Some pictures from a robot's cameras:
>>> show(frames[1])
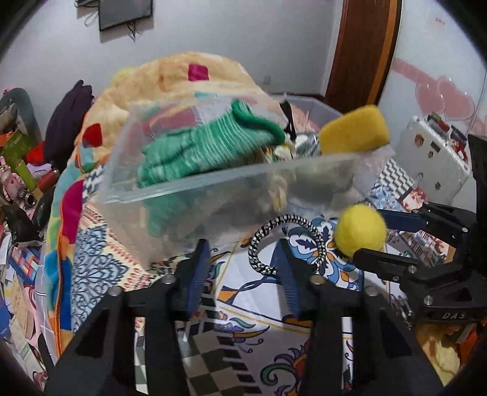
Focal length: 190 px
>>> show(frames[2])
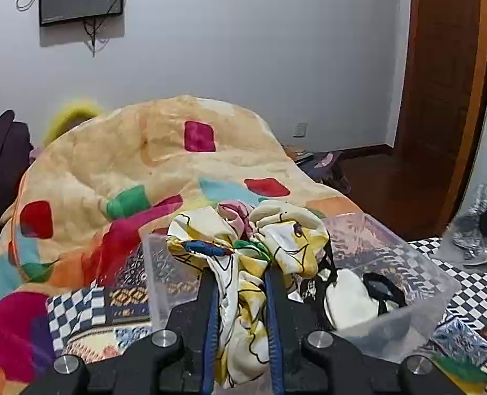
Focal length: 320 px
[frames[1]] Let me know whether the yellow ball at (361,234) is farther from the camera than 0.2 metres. no
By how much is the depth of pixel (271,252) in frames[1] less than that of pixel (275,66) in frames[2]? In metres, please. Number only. 1.575
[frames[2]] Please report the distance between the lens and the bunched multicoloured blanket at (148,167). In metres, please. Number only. 0.737
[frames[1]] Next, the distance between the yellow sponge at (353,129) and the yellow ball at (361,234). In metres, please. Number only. 0.087
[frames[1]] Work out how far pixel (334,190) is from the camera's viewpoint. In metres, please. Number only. 0.150
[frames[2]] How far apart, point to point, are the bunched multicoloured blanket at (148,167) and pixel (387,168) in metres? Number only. 1.943
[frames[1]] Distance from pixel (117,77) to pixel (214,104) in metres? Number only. 1.431
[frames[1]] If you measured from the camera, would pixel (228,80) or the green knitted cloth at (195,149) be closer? green knitted cloth at (195,149)
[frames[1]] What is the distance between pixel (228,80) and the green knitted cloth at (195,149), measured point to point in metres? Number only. 0.702
